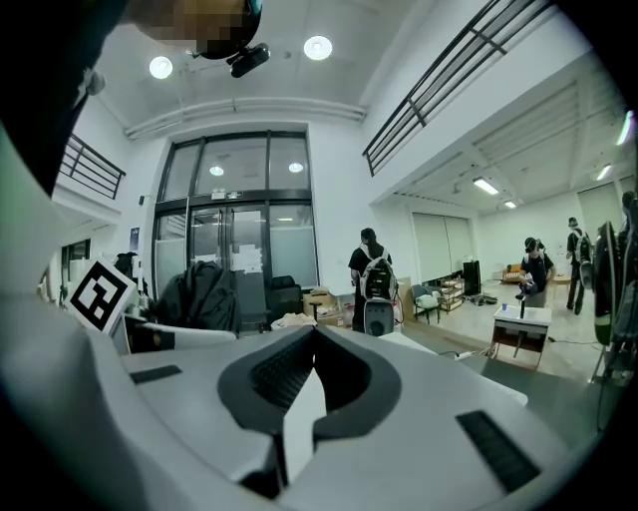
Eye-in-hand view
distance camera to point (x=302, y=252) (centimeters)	292.7
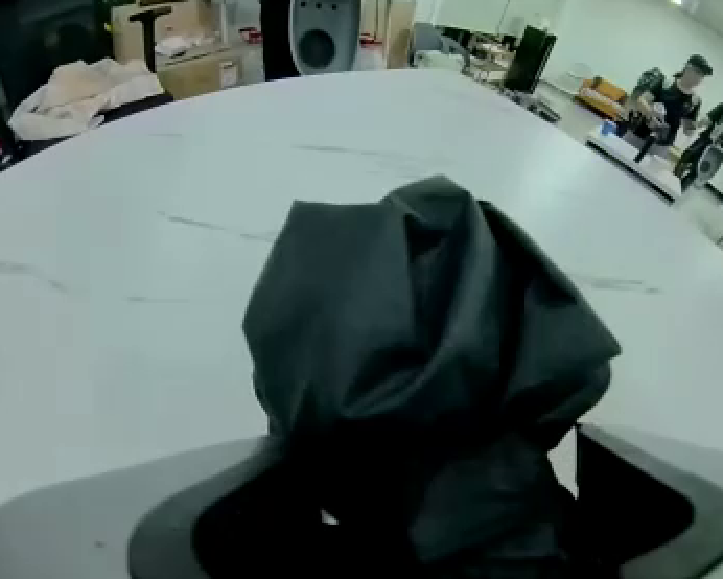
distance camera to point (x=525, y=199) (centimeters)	26.1
